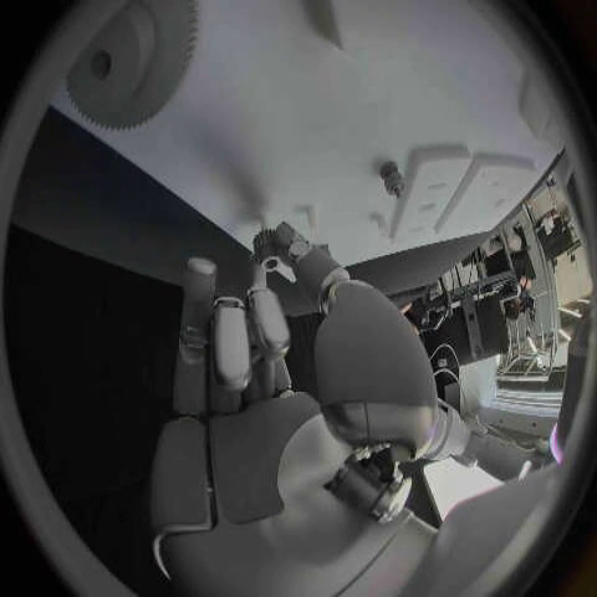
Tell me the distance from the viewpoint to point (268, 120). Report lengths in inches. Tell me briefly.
Point (268, 120) sits 2.6 inches from the camera.
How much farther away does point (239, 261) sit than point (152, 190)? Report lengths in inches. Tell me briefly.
From the viewpoint, point (239, 261) is farther than point (152, 190) by approximately 5.0 inches.
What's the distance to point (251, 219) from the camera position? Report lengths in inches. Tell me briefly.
From the lens, point (251, 219) is about 5.3 inches away.
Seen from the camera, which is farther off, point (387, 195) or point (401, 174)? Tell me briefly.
Of point (387, 195) and point (401, 174), the camera is farther from point (387, 195).
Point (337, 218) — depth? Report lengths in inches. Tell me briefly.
Relative to the camera, point (337, 218) sits at a depth of 5.8 inches.
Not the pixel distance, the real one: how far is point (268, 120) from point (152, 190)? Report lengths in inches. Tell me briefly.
Between point (268, 120) and point (152, 190), the distance is 3.6 inches.
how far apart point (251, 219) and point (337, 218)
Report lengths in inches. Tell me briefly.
The distance from point (251, 219) to point (337, 218) is 3.1 inches.
